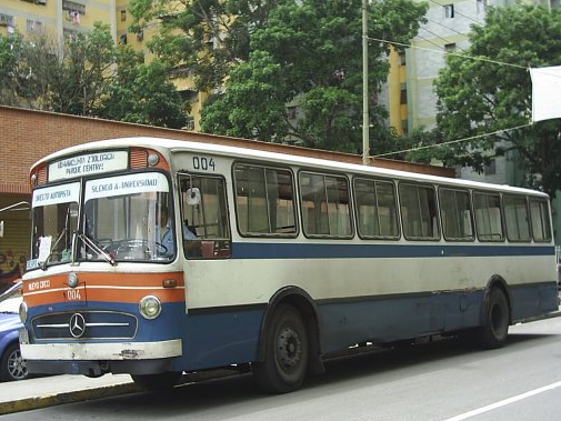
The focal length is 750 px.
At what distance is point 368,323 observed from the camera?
11.1m

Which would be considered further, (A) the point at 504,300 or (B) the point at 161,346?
(A) the point at 504,300

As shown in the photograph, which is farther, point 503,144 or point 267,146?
point 503,144

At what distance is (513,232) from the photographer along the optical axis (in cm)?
1520

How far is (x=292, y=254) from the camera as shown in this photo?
9.94 metres

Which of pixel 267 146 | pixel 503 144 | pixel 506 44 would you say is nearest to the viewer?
pixel 267 146

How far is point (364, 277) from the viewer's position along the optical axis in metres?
11.2

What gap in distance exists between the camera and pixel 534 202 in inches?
637

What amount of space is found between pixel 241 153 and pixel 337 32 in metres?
27.6

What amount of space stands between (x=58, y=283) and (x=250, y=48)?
31.2 meters

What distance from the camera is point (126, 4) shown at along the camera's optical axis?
60.8 metres

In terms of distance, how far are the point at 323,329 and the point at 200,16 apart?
1288 inches

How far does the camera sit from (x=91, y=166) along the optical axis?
8979 millimetres

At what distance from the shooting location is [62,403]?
972cm

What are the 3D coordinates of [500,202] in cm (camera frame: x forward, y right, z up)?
(1487, 439, 15)

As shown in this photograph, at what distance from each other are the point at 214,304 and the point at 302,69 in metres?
28.5

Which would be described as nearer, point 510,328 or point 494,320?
point 494,320

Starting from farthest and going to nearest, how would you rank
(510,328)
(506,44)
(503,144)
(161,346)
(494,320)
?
(503,144) > (506,44) > (510,328) > (494,320) > (161,346)

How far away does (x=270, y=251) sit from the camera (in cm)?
960

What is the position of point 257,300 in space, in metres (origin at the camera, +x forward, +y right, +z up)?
(9.33, -0.29, -1.12)

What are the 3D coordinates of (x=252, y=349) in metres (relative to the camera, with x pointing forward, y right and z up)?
(9.18, -0.34, -1.71)

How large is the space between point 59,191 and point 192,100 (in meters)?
46.8

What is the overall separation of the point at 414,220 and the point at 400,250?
74 centimetres
